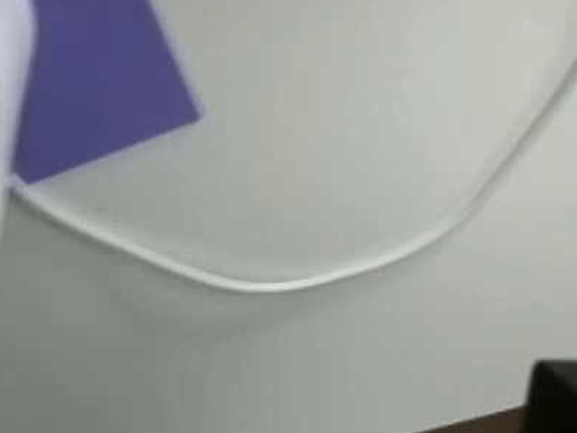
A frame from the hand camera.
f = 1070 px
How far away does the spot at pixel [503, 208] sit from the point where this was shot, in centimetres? From the viewpoint of this photo, the spot at pixel [503, 208] is 68 centimetres away.
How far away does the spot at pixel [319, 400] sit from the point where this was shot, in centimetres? From the viewpoint of this photo, the spot at pixel [319, 400] is 76 centimetres away.
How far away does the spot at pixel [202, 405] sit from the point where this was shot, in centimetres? From the viewpoint of this photo, the spot at pixel [202, 405] is 74 centimetres away.
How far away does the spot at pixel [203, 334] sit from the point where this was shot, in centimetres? From the viewpoint of this photo, the spot at pixel [203, 334] is 70 centimetres away.
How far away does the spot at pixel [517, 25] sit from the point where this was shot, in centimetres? From the viewpoint of this photo, the spot at pixel [517, 25] is 61 centimetres away.
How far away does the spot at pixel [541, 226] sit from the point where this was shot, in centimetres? From the viewpoint of this photo, the spot at pixel [541, 226] is 69 centimetres away.
